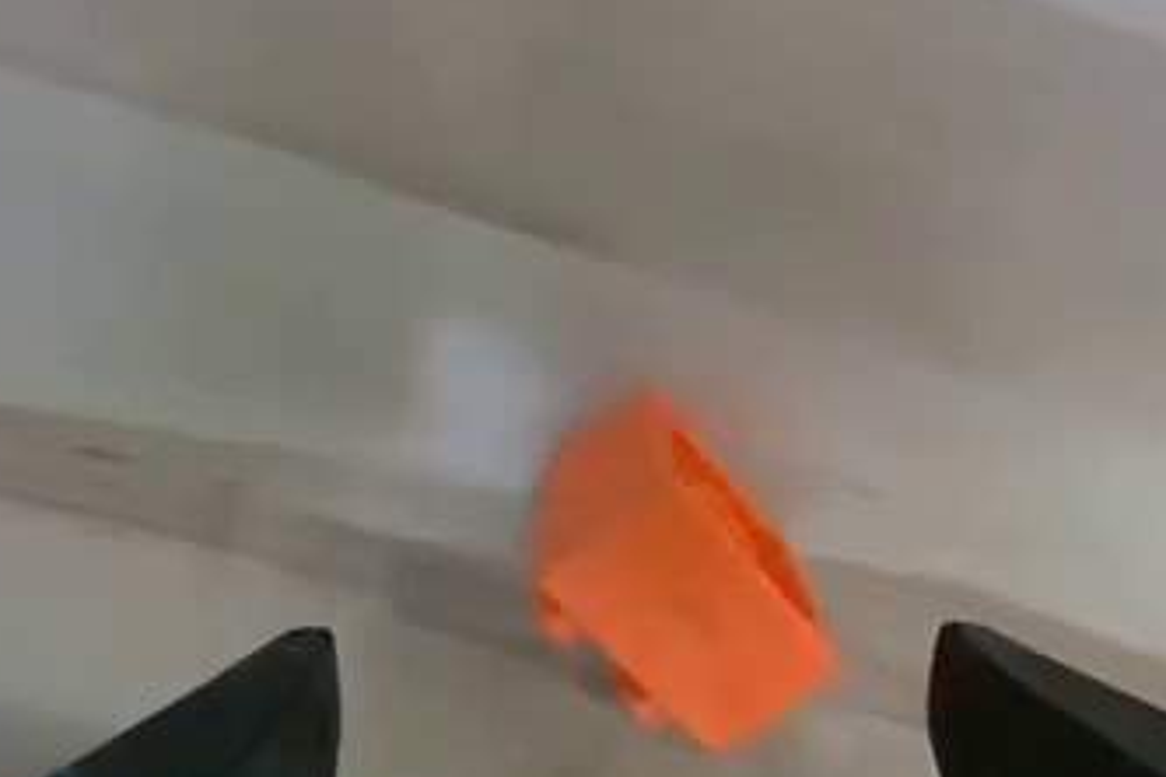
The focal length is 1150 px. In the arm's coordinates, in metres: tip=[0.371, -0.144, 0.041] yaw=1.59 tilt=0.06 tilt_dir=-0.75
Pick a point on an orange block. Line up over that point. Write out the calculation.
Orange block: pixel (677, 572)
Spot straight below the gripper: (654, 592)
Offset right in the picture ≈ 0.002 m
Offset up in the picture ≈ 0.003 m
Picture right, in the arm's axes = (cos(yaw), sin(yaw)) = (cos(1.59), sin(1.59)) = (-0.019, 1.000)
Picture up, in the arm's axes = (-sin(yaw), cos(yaw)) = (-1.000, -0.019)
Move = offset right × picture right + offset up × picture up = 0.002 × (-0.019, 1.000) + 0.003 × (-1.000, -0.019) = (-0.003, 0.002) m
Target = tip + move = (0.371, -0.144) + (-0.003, 0.002) = (0.368, -0.142) m
Length of the move = √((-0.003)² + 0.002²) = 0.004 m
Lined up before moving (within 0.02 m)? 0.004 < 0.02, so yes
